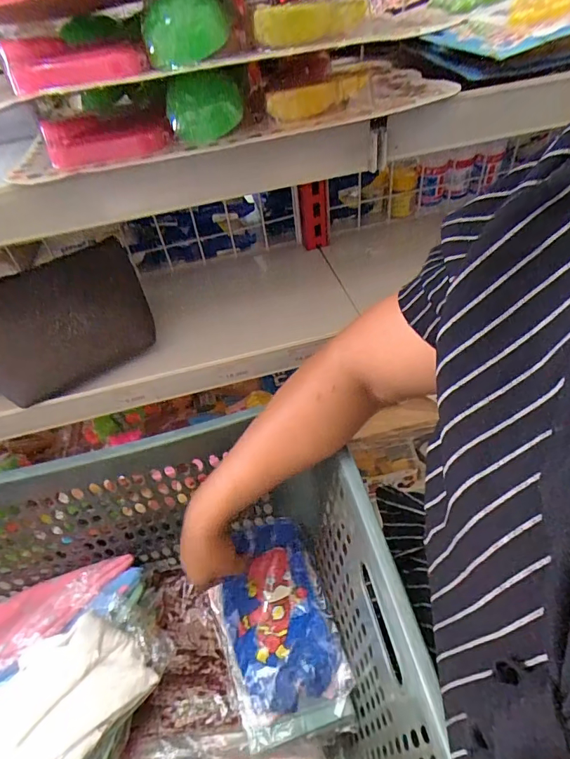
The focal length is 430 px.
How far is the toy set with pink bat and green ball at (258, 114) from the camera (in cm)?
34.3
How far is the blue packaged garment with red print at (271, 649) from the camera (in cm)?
49.6
